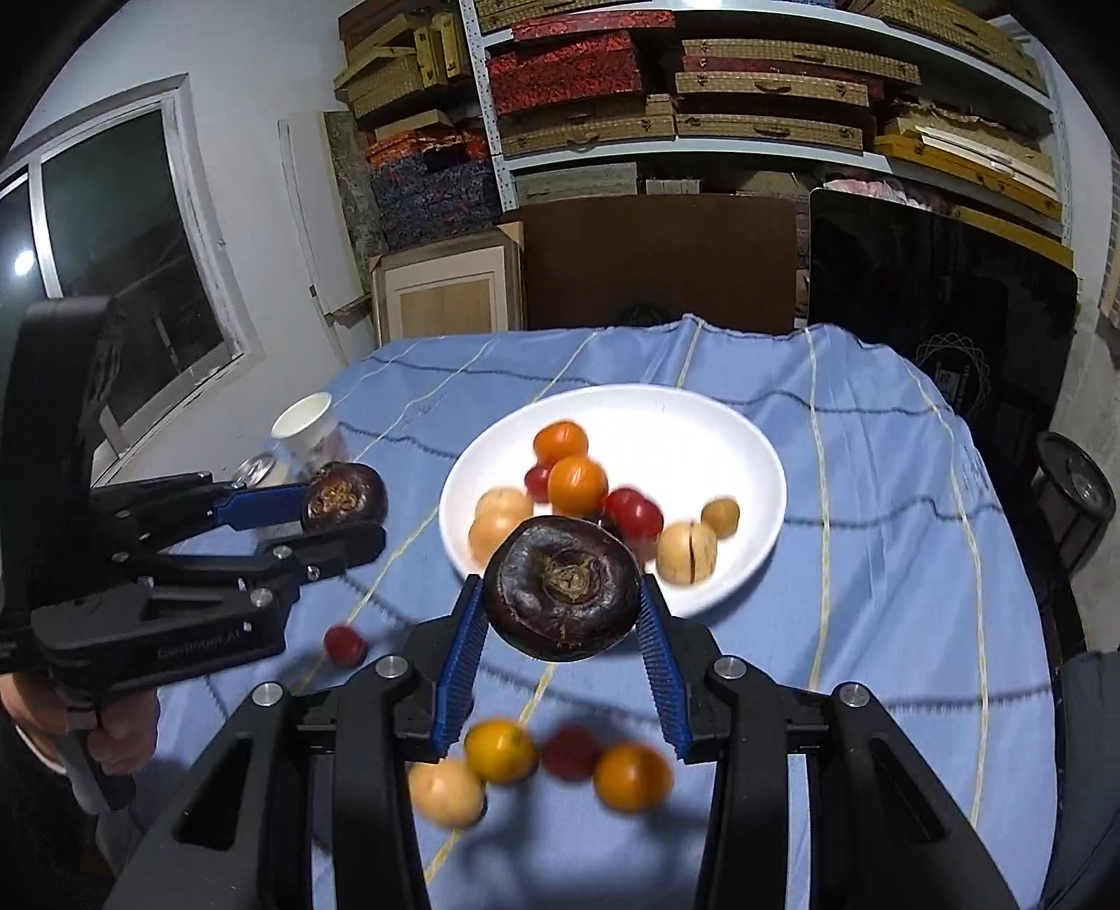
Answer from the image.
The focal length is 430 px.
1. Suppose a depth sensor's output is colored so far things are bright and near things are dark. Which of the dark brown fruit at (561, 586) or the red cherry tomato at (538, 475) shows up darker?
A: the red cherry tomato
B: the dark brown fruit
B
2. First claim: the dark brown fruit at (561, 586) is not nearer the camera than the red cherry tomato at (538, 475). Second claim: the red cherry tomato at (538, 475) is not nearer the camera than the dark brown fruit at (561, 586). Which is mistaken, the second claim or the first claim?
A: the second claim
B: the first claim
B
